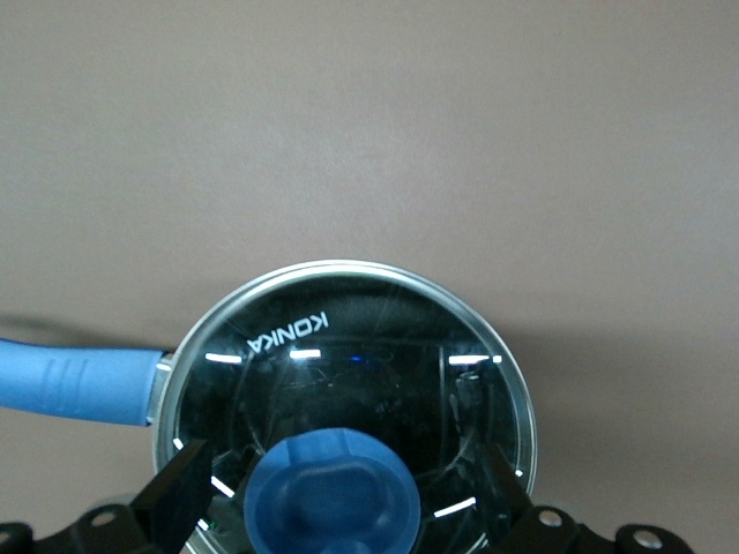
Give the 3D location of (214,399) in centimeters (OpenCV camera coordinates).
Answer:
(-7.1, 5.3, 19.9)

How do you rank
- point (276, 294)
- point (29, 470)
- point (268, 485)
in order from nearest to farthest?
point (268, 485) → point (276, 294) → point (29, 470)

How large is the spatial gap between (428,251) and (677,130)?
0.532 feet

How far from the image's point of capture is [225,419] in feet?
0.651

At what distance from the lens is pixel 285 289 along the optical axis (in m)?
0.190

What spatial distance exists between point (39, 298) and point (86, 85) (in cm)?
13.7

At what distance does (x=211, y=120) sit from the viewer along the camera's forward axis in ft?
0.893

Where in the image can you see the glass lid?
(346, 335)

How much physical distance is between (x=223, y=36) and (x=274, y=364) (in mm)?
204

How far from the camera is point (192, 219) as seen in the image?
0.277 meters

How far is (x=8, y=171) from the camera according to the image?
0.918 feet

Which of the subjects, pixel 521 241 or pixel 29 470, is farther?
pixel 29 470

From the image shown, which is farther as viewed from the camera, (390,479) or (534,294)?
(534,294)

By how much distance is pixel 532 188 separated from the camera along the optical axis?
26.7cm

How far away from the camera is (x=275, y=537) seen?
0.150 m

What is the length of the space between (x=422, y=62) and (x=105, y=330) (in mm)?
258

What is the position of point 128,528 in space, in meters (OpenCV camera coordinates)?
(-0.055, 0.056, 0.100)

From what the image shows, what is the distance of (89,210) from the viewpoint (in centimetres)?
28.0
